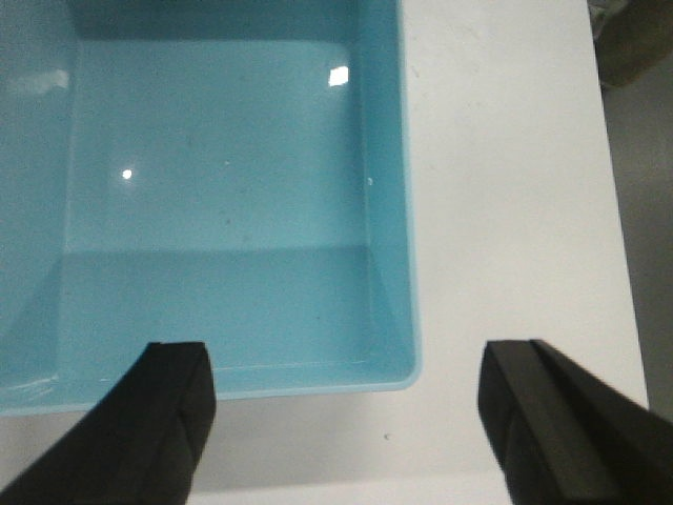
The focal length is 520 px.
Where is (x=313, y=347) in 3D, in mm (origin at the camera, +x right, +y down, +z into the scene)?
(-15, 81, 374)

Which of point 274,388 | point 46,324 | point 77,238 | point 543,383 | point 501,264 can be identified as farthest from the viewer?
point 501,264

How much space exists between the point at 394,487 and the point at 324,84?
30.7 cm

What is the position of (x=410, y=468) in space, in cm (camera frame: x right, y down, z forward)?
(5.3, 16.4, 36.5)

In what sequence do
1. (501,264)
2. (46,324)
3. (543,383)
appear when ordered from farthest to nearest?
(501,264)
(46,324)
(543,383)

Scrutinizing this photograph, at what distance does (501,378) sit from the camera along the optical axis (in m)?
0.10

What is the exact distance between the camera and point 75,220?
0.38m

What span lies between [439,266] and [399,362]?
0.368 feet

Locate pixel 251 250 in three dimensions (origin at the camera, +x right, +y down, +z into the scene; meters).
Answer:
(-0.062, 0.011, 0.384)

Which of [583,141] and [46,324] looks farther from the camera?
[583,141]

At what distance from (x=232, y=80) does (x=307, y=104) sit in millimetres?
62

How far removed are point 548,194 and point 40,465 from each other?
41.8 centimetres

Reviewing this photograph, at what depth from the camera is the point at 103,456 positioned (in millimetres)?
77

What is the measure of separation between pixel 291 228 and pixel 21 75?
19.9cm

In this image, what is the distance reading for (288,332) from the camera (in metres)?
0.37

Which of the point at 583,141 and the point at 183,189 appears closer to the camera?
the point at 183,189

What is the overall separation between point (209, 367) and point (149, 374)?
1.4cm

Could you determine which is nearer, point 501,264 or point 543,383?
point 543,383

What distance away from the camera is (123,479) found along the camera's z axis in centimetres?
7.3

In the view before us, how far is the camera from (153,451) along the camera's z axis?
79 millimetres

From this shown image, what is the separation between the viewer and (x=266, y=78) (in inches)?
16.34

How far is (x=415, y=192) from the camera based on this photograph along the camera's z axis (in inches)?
16.34

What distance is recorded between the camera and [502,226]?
41.7 cm
